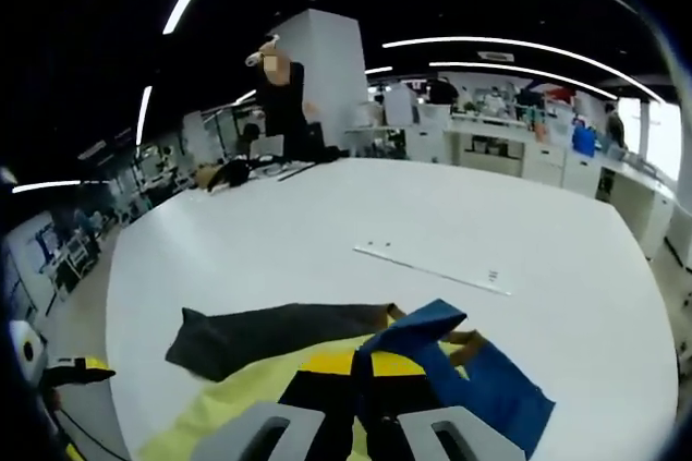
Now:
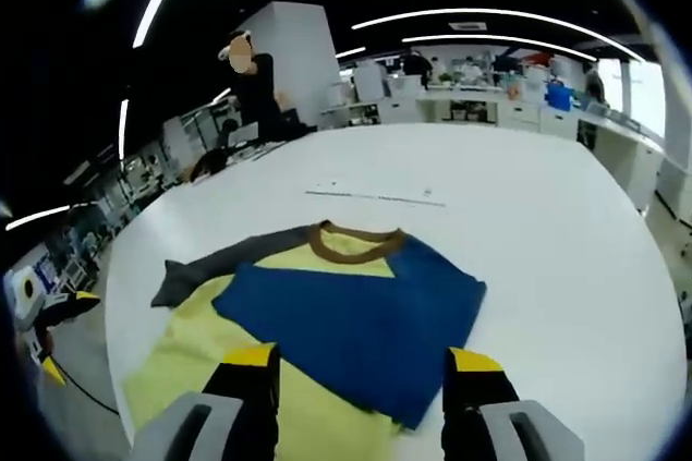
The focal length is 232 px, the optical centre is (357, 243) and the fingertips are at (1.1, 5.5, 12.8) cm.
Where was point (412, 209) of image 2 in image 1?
[475, 296]
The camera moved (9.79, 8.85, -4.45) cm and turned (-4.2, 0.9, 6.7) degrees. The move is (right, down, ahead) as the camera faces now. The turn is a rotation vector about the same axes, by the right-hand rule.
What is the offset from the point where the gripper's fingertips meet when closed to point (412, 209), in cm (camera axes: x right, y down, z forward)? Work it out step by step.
Match in image 1: (475, 296)
Lens distortion: too large to triangulate
Estimated depth: about 34.7 cm
Right of the camera: about 8.5 cm
Down from the camera: about -5.2 cm
From the fingertips = (right, down, depth) - fingertips = (8.5, -5.2, 34.7) - (1.1, 5.5, 12.8) = (7.4, -10.7, 21.9) cm
If I closed now, would that point be between the fingertips? no
